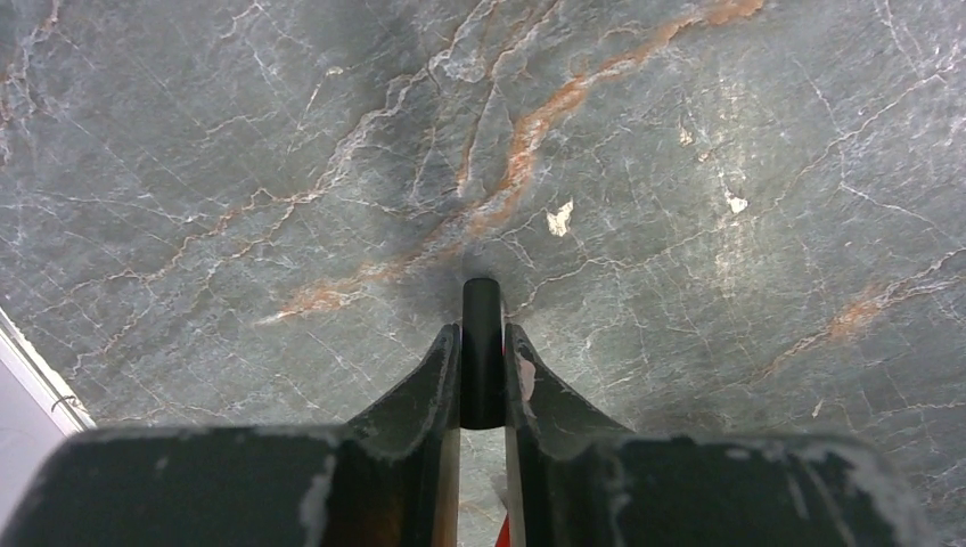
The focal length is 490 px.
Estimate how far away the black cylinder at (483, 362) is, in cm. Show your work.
Physical span ≈ 4.3 cm
Endpoints: (483, 277), (483, 429)
Apparent span = 429 - 277 = 152 px
Distance = focal length · physical span / apparent span = 490 · 4.3 / 152 = 13.9 cm
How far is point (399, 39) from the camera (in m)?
0.118
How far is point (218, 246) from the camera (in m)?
0.147
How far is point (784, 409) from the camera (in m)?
0.167
